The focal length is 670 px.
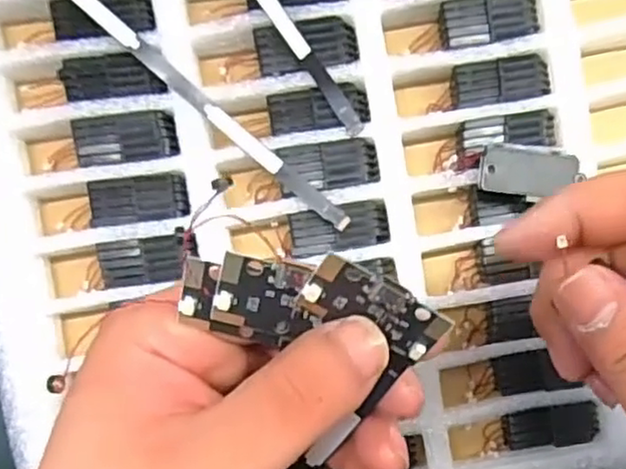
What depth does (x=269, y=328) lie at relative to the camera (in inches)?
6.95

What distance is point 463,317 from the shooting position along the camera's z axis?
28.9 cm

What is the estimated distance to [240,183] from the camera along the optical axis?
0.305 metres

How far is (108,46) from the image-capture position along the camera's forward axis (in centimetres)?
29.6

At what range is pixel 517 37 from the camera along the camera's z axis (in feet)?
0.919

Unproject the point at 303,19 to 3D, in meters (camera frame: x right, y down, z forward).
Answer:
(-0.001, -0.086, 0.292)

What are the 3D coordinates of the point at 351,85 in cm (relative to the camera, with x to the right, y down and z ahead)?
(1.8, -6.0, 29.0)

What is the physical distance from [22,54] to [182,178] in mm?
78

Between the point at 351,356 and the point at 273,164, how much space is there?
5.47 inches

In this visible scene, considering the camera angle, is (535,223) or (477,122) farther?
(477,122)

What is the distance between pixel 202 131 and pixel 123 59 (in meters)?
0.041

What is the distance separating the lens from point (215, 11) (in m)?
0.308

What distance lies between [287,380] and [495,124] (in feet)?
0.560

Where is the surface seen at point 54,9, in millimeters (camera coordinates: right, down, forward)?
(-101, -88, 306)

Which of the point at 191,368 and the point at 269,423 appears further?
the point at 191,368

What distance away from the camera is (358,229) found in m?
0.281

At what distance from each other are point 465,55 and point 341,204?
0.080 m

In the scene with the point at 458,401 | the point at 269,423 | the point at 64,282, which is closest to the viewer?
the point at 269,423

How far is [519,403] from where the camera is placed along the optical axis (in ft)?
0.861

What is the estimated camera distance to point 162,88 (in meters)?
0.293

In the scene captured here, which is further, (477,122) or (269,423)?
(477,122)

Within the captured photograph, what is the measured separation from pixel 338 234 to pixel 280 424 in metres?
0.135

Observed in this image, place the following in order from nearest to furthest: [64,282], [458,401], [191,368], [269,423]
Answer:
[269,423] < [191,368] < [458,401] < [64,282]
